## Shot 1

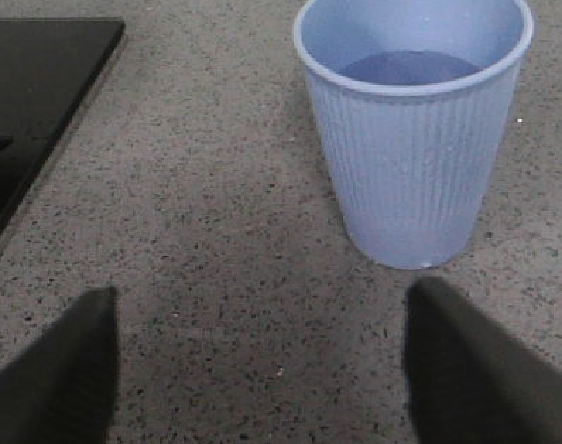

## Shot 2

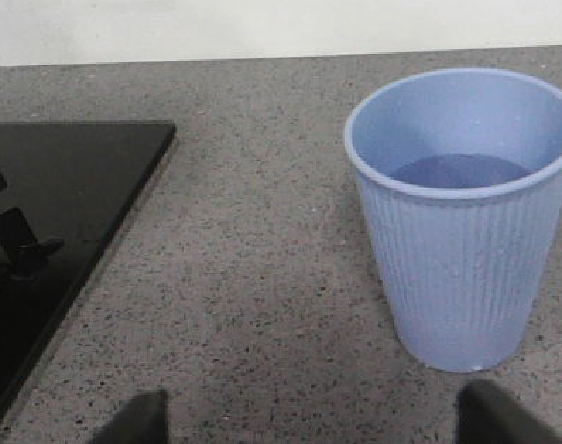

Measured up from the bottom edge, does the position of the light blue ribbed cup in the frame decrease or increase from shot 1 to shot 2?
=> decrease
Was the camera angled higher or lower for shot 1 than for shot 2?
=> lower
